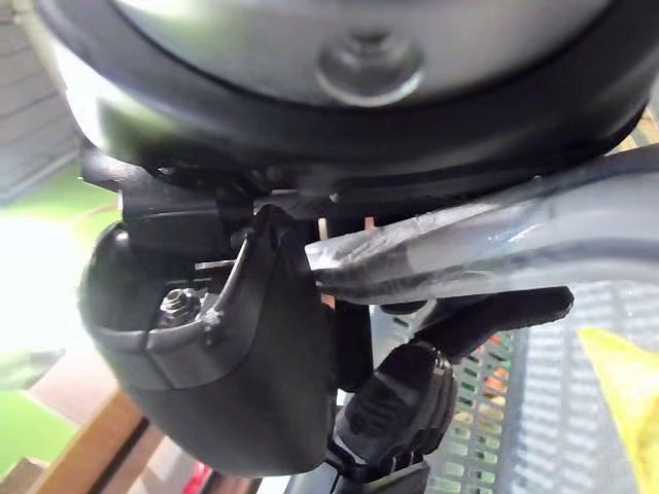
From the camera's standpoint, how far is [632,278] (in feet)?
0.217

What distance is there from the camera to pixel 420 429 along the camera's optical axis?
113 millimetres

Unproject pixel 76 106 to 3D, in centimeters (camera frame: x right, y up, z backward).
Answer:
(-5.1, 2.9, -6.0)

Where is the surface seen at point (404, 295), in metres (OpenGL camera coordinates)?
(0.019, -0.012, -0.085)

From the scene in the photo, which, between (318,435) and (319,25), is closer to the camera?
(319,25)

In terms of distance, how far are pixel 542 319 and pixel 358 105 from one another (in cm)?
11.7

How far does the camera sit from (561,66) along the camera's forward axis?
0.210 feet

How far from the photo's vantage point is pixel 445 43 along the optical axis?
0.061 m

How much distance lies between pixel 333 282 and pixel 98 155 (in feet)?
0.223

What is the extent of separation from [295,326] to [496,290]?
56mm

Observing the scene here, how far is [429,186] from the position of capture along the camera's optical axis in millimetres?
76

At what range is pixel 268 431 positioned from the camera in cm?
7.0

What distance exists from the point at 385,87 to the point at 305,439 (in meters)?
0.084

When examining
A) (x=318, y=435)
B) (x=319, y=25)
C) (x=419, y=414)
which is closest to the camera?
(x=319, y=25)

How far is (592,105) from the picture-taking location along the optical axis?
66 mm

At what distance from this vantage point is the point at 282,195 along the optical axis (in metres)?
0.069

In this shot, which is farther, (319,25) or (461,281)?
(461,281)

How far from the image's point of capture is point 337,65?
0.062 metres

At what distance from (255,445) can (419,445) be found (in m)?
0.073

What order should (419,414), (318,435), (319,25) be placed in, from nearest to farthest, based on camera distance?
(319,25) → (318,435) → (419,414)

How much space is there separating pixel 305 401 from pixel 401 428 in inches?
2.17

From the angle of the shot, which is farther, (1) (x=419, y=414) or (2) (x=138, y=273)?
(1) (x=419, y=414)

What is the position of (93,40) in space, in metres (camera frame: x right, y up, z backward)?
(-0.041, 0.036, -0.051)
